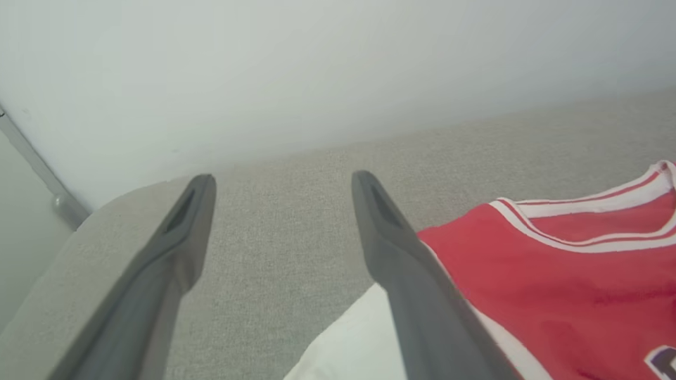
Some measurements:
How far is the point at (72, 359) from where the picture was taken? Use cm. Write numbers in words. five centimetres
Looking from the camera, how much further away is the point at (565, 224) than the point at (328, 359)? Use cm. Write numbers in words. five centimetres
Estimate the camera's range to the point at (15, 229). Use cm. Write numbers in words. fifty-four centimetres
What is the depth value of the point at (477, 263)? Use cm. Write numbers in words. twenty-six centimetres
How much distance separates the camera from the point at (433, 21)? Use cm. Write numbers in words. fifty-two centimetres
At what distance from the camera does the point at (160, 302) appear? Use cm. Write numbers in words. seven centimetres
